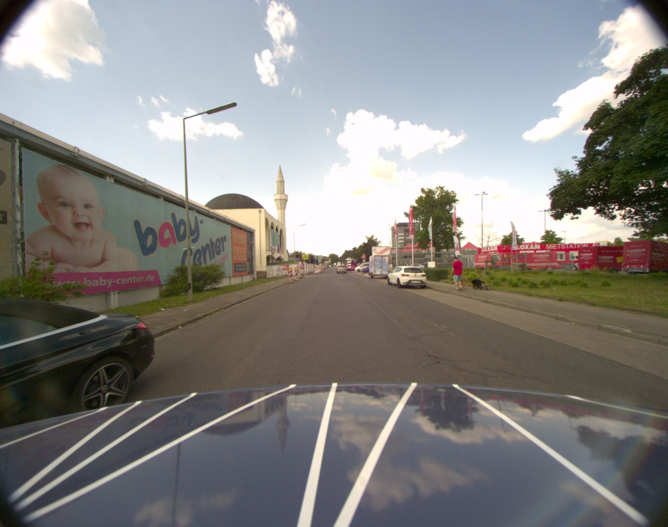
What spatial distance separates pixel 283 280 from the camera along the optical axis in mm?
26676

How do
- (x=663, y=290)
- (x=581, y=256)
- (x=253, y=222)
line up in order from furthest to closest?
1. (x=253, y=222)
2. (x=581, y=256)
3. (x=663, y=290)

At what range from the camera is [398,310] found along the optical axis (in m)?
8.36

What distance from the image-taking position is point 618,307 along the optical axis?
7384mm

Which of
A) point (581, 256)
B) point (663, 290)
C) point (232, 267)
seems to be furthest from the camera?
point (232, 267)

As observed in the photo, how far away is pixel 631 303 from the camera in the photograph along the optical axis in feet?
27.0

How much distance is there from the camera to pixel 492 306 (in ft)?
29.8

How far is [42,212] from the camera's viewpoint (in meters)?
9.72

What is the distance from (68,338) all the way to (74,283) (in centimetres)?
1248

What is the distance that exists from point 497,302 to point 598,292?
5.22 metres

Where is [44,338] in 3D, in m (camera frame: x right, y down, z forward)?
(-2.75, 0.69, 2.23)

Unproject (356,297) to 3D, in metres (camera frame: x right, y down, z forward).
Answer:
(1.07, 1.57, 11.69)

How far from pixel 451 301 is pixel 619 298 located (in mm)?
6218

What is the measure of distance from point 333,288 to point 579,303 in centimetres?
1213

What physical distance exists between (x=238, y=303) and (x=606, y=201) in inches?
805

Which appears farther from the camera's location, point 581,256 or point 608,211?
point 581,256

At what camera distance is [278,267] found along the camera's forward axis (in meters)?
36.5

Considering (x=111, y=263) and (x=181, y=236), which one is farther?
(x=181, y=236)

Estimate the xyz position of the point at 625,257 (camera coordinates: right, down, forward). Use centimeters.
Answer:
(2026, -60, 1638)

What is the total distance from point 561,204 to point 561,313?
905 cm

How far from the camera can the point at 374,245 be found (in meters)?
66.6

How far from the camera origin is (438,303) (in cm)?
1014

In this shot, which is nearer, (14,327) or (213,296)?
(14,327)
